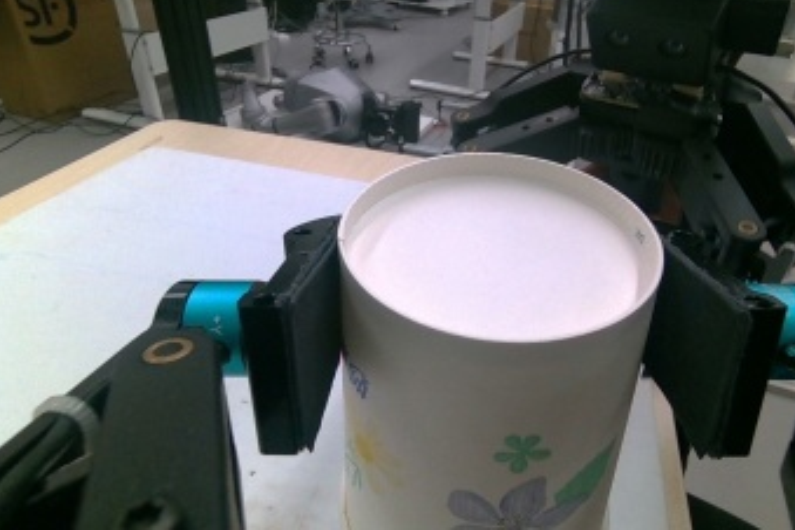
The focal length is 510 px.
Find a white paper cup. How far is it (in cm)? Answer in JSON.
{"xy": [500, 254], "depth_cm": 9.0}
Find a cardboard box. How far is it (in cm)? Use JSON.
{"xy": [38, 12], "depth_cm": 184.6}
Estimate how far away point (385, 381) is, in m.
0.080
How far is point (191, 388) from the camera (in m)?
0.061
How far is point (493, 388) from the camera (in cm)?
7.3
